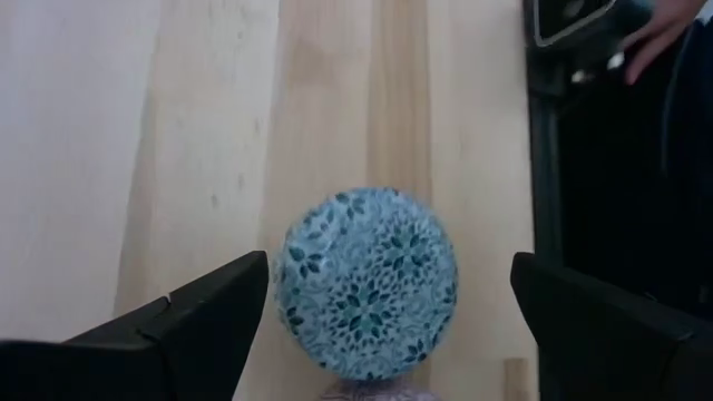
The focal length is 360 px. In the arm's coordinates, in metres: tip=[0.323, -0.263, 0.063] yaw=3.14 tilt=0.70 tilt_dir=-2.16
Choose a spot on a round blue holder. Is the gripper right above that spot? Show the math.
Round blue holder: at (368, 277)
Going straight down, the gripper lands at: (389, 267)
Error right in the picture ~ -0.007 m
Error up in the picture ~ -0.003 m
Picture right, in the arm's axes = (cos(yaw), sin(yaw)) = (cos(3.14), sin(3.14)) = (-1.000, 0.002)
Picture up, in the arm's axes = (-sin(yaw), cos(yaw)) = (-0.002, -1.000)
Move = error right * picture right + error up * picture up = -0.007 * (-1.000, 0.002) + (-0.003) * (-0.002, -1.000) = (0.007, 0.003) m
Goal = tip + move = (0.323, -0.263) + (0.007, 0.003) = (0.330, -0.260) m
Distance to move = sqrt(0.007**2 + 0.003**2) = 0.008 m
Lined up (within 0.02 m)? 0.008 < 0.02, so yes
